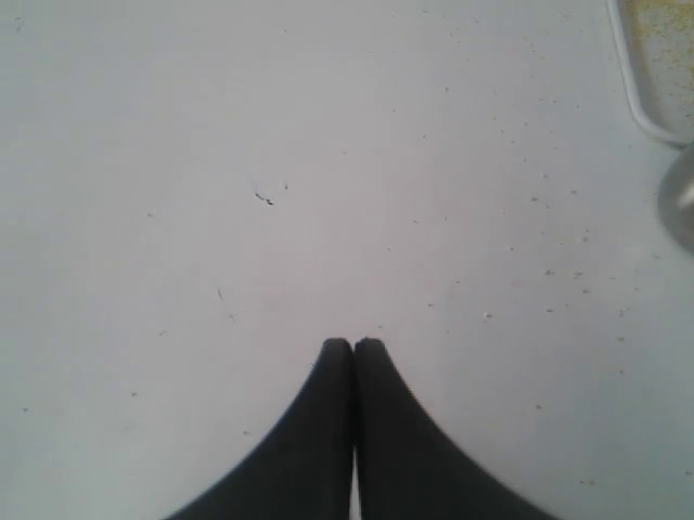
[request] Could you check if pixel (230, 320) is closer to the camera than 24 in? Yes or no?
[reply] Yes
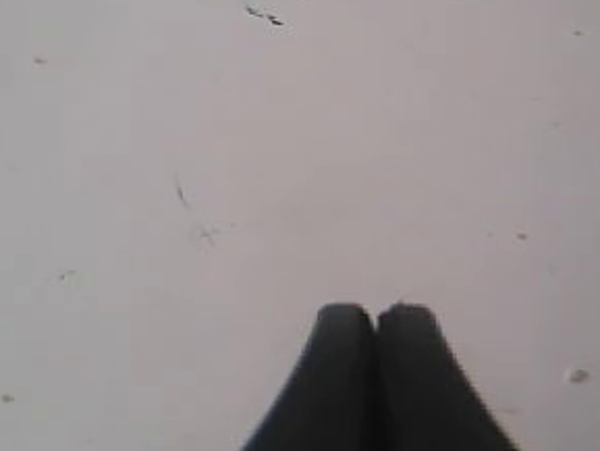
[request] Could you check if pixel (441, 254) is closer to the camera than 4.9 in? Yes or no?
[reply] No
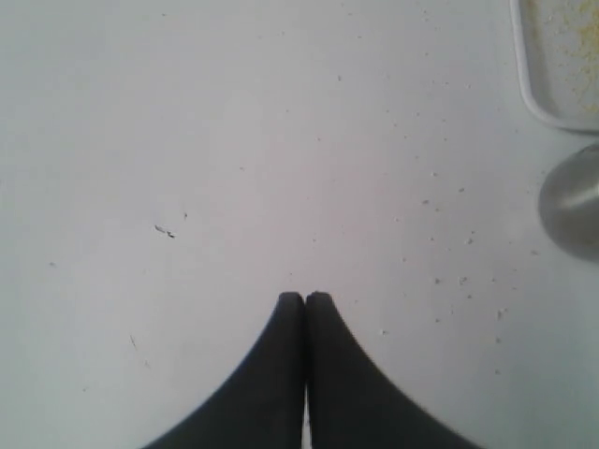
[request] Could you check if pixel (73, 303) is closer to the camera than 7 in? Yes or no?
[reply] No
